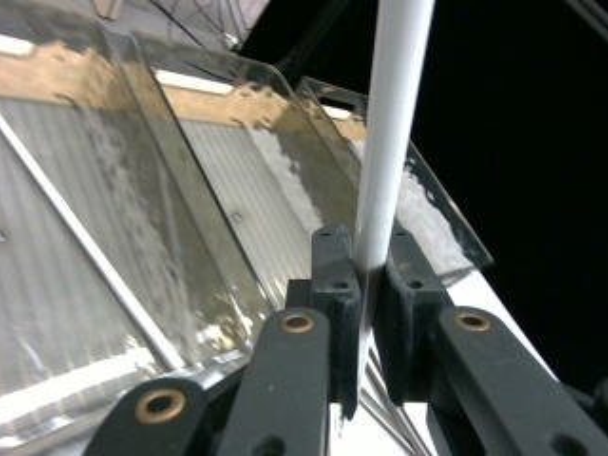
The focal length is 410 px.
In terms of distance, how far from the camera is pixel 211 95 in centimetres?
41.6

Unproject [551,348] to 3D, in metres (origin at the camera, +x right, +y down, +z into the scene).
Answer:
(0.692, 0.337, 1.109)

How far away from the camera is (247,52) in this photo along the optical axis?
1649mm

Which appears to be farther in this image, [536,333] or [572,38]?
[536,333]

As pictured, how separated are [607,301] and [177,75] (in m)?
1.141

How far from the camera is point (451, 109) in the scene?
3.946ft

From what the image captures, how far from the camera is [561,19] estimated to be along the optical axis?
987 millimetres

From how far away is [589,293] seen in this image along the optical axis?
1033mm

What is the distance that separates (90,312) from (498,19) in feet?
4.004

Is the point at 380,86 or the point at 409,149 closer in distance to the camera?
the point at 380,86

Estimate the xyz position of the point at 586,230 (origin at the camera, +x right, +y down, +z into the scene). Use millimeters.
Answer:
(727, 8, 1021)

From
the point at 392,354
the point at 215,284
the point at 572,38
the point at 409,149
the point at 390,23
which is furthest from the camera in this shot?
the point at 572,38

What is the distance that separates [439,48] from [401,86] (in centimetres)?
129.6

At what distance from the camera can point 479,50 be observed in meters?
1.123

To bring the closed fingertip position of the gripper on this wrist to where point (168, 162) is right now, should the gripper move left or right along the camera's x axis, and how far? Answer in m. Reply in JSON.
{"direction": "left", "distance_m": 0.099}

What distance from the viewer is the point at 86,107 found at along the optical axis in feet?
1.082

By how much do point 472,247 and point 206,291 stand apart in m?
0.349

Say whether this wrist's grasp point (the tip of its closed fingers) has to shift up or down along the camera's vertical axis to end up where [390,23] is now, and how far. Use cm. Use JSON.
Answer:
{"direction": "up", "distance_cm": 3.9}

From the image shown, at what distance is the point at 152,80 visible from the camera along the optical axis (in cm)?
29.5

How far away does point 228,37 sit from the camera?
195.9 centimetres

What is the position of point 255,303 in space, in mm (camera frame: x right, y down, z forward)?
(-28, 44, 244)

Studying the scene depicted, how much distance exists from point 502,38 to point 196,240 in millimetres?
1150

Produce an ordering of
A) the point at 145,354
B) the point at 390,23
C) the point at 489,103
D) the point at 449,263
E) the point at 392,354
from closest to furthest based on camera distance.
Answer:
the point at 390,23
the point at 392,354
the point at 145,354
the point at 449,263
the point at 489,103

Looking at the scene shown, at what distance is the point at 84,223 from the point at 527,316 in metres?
1.191

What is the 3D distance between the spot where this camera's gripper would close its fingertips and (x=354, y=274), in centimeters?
2.5

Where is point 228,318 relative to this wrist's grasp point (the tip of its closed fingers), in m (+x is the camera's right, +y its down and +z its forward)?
(-0.057, 0.043, 0.121)
